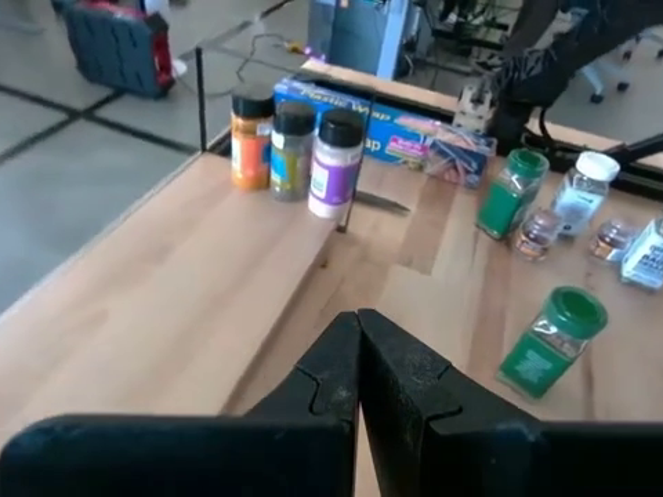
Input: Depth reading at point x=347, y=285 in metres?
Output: It's roughly 0.484 m from the lens.
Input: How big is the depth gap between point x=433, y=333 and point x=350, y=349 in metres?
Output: By about 0.371 m.
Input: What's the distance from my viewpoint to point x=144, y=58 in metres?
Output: Close to 2.129 m.
